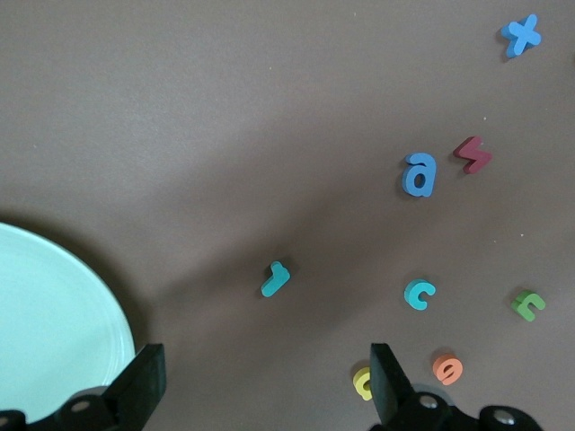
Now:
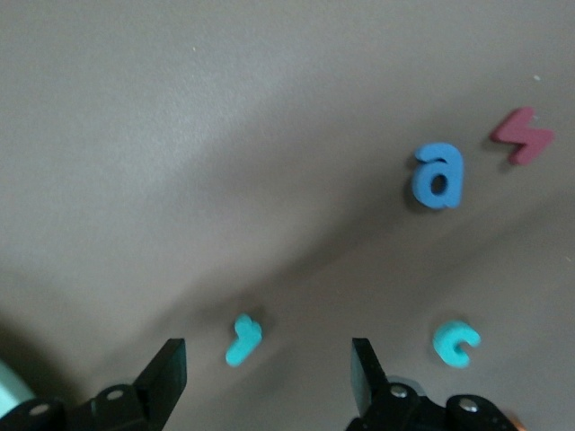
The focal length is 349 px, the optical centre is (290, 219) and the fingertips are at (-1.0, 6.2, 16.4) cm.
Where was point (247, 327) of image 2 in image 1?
[279, 269]
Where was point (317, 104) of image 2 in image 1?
[338, 117]
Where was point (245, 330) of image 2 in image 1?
[277, 271]
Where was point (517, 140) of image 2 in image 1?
[470, 157]
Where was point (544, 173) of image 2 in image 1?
[484, 181]
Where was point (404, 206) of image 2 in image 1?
[395, 192]
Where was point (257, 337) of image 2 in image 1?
[286, 277]
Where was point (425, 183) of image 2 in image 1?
[410, 178]
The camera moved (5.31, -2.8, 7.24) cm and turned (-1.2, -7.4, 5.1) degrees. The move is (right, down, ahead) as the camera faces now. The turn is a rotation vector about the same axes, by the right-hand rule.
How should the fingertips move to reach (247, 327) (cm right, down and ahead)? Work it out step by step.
Same point in image 1: (279, 269)
Lens distortion: small
Without the rotation = (279, 269) rotated by (1.2, 7.4, -5.1) degrees = (328, 261)
Parallax in x = 328 - 247 = 81 px
Pixels from centre = 328 - 290 = 38 px
Depth = (focal length * move right - pixels from centre * move ahead) / parallax = (349 * 5.31 - 38 * 7.24) / 81 = (1853.19 - 275.12) / 81 = 1578.07 / 81 = 19.5 cm
Right of the camera = (x - centre x) * depth / focal length = (247 - 290) * 19.5 / 349 = -2.4 cm
Down from the camera = (y - centre y) * depth / focal length = (327 - 219) * 19.5 / 349 = 6.0 cm
From the fingertips = (right, down, depth) - fingertips = (-2.4, 6.0, 19.5) - (-1.0, 6.2, 16.4) = (-1.4, -0.2, 3.1) cm
Between the fingers? no
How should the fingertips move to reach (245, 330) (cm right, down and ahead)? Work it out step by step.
Same point in image 1: (277, 271)
Lens distortion: small
Without the rotation = (277, 271) rotated by (1.2, 7.4, -5.1) degrees = (326, 263)
Parallax in x = 326 - 245 = 81 px
Pixels from centre = 326 - 290 = 36 px
Depth = (focal length * move right - pixels from centre * move ahead) / parallax = (349 * 5.31 - 36 * 7.24) / 81 = (1853.19 - 260.64) / 81 = 1592.55 / 81 = 19.7 cm
Right of the camera = (x - centre x) * depth / focal length = (245 - 290) * 19.7 / 349 = -2.5 cm
Down from the camera = (y - centre y) * depth / focal length = (330 - 219) * 19.7 / 349 = 6.3 cm
From the fingertips = (right, down, depth) - fingertips = (-2.5, 6.3, 19.7) - (-1.0, 6.2, 16.4) = (-1.5, 0.1, 3.3) cm
Between the fingers? no
